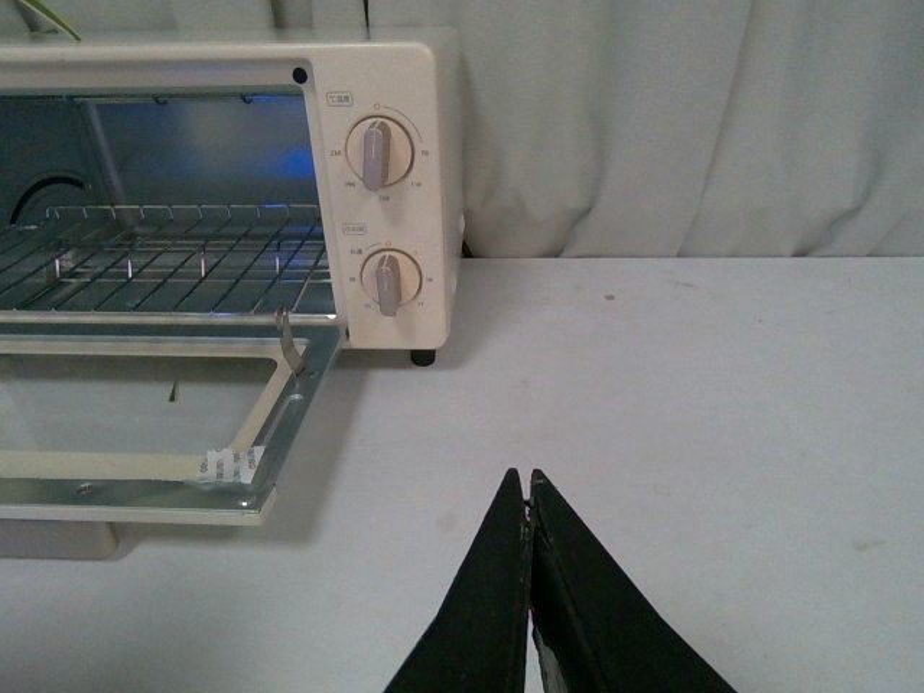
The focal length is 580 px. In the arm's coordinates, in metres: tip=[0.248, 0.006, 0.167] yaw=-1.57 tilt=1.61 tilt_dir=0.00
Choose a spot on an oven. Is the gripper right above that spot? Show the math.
Oven: at (426, 189)
Where the gripper would land: below the picture
Offset right in the picture ≈ -0.028 m
Offset up in the picture ≈ 0.244 m
Picture right, in the arm's axes = (cos(yaw), sin(yaw)) = (cos(-1.57), sin(-1.57)) = (0.001, -1.000)
Picture up, in the arm's axes = (-sin(yaw), cos(yaw)) = (1.000, 0.001)
Move = offset right × picture right + offset up × picture up = -0.028 × (0.001, -1.000) + 0.244 × (1.000, 0.001) = (0.244, 0.028) m
Target = tip + move = (0.248, 0.006) + (0.244, 0.028) = (0.492, 0.034) m
Length of the move = √(0.244² + 0.028²) = 0.246 m
Lined up (within 0.02 m)? 0.246 ≥ 0.02, so no
